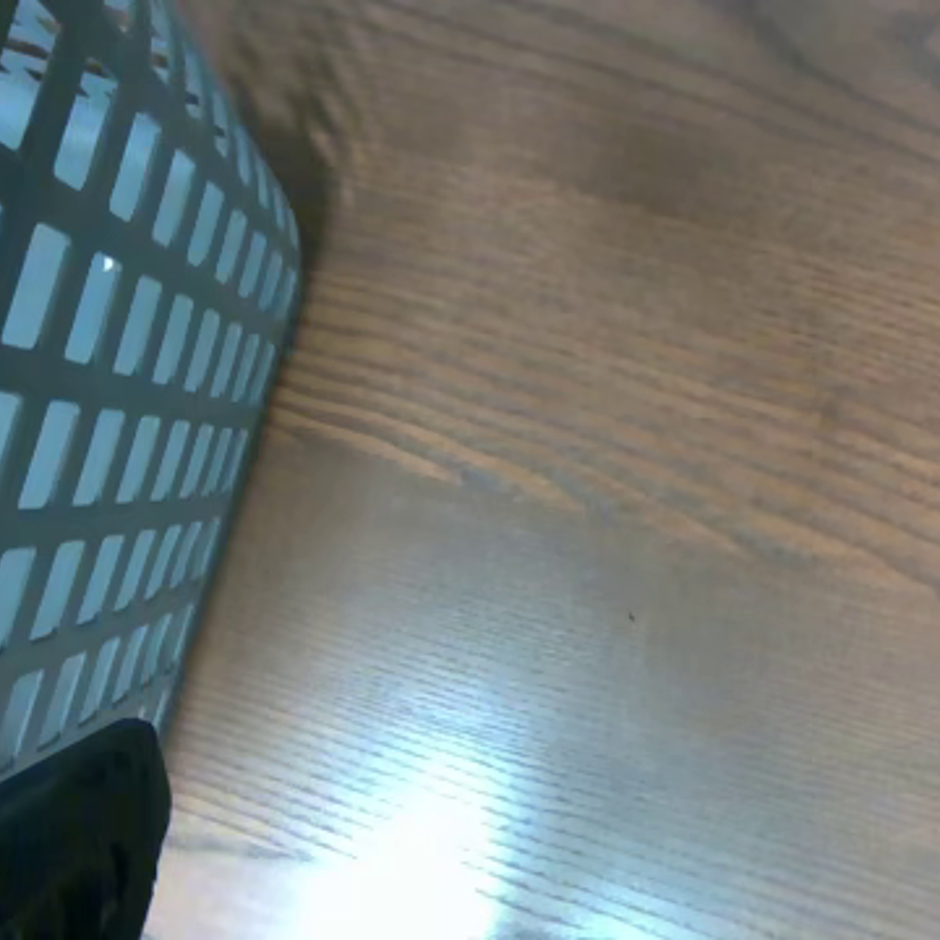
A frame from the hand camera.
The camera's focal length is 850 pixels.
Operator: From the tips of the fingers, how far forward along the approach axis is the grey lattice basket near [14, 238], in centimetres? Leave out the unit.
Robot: 10.4
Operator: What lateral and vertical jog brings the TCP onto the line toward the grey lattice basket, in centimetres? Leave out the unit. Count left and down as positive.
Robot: [+11.2, -4.0]
